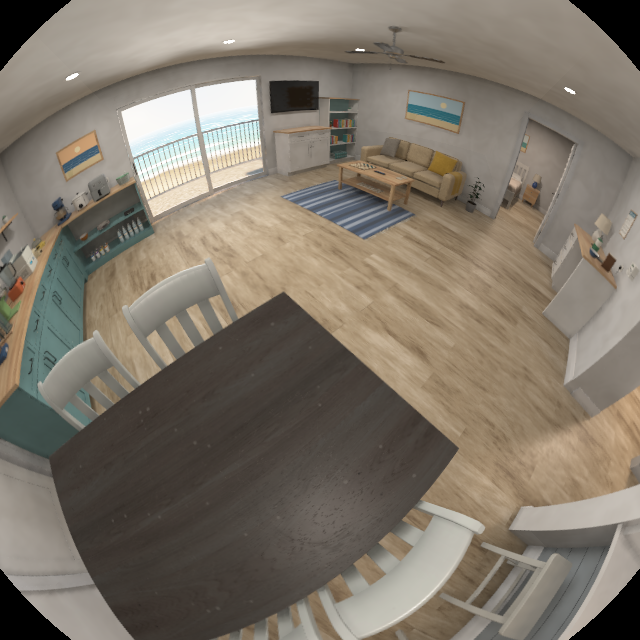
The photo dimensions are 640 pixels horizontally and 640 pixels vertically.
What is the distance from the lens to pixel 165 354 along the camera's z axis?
5.631 ft

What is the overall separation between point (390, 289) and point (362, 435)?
1.691m

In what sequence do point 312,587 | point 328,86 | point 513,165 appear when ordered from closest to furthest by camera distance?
point 312,587 → point 513,165 → point 328,86

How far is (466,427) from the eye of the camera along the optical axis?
137.5 cm

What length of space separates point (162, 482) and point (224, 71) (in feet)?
15.751

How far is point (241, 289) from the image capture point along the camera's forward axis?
216.4 cm

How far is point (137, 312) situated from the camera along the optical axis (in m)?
0.793

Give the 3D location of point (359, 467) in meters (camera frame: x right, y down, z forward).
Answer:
(0.119, 0.445, 0.638)

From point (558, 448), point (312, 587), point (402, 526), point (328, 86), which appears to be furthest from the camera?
point (328, 86)

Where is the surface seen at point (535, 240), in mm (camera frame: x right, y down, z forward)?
(3887, -1434, 3021)

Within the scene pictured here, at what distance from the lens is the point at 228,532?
491 mm

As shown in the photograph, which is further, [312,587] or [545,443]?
[545,443]

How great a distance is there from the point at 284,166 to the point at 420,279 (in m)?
3.476

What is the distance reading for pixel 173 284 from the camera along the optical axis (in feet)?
2.862

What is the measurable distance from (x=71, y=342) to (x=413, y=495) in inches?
105.14

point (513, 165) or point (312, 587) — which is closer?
point (312, 587)

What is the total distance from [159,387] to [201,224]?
2.934 m

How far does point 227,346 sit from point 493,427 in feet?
5.976

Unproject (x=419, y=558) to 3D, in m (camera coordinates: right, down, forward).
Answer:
(0.253, 0.607, 0.370)

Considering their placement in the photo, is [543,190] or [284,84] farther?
[543,190]

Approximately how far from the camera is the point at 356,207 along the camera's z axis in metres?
3.205

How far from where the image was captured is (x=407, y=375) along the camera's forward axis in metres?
1.645

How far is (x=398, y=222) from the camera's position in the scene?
2.976 metres
